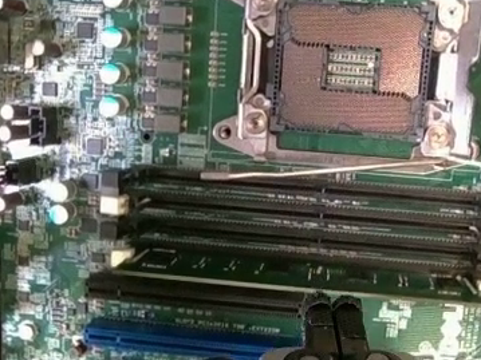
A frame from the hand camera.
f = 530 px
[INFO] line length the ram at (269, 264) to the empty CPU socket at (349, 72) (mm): 80
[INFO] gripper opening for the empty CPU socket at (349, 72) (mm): 57
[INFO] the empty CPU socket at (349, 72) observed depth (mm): 201
